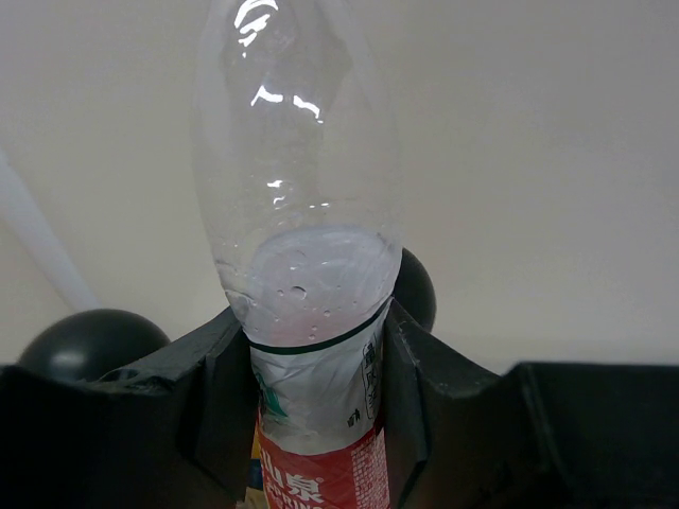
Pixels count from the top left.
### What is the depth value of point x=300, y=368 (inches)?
4.1 in

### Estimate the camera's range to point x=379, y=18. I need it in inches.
13.4 in

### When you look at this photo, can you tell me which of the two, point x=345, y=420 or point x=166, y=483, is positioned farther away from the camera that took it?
point x=345, y=420

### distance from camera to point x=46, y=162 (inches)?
19.2 in

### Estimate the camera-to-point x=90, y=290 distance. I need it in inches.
24.1 in

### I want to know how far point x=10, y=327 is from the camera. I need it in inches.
20.9 in

